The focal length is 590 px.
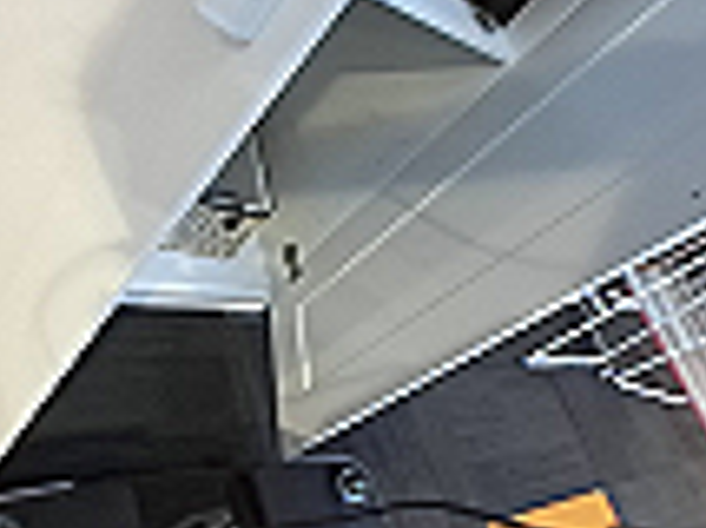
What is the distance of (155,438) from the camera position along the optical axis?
1089mm

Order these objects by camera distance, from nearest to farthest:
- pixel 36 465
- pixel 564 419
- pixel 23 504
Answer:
1. pixel 23 504
2. pixel 36 465
3. pixel 564 419

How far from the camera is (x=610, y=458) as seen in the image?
2022mm

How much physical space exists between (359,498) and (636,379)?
1.84m

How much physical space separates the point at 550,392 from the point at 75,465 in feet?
5.08

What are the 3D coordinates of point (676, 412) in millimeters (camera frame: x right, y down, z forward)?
(1321, 612, 2518)

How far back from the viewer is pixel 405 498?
1389mm

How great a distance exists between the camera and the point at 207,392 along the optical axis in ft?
3.99

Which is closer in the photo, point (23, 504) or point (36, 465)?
point (23, 504)

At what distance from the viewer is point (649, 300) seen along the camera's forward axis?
8.156 ft

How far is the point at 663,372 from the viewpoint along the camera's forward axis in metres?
2.61

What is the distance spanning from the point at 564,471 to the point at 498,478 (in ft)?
1.04

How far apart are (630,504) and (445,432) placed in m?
0.80

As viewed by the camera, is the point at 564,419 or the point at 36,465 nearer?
the point at 36,465

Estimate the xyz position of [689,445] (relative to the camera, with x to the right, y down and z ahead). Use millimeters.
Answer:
(1326, 721, 2427)

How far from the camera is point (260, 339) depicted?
1365 millimetres

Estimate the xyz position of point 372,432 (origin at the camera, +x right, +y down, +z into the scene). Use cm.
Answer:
(4.7, 41.2, 144.1)

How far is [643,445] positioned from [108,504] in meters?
2.04

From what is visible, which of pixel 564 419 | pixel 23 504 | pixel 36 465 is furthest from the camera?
pixel 564 419

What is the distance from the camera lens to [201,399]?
119.8cm

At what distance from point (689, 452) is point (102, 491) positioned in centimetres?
238.1

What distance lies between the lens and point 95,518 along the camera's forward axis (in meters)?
0.70
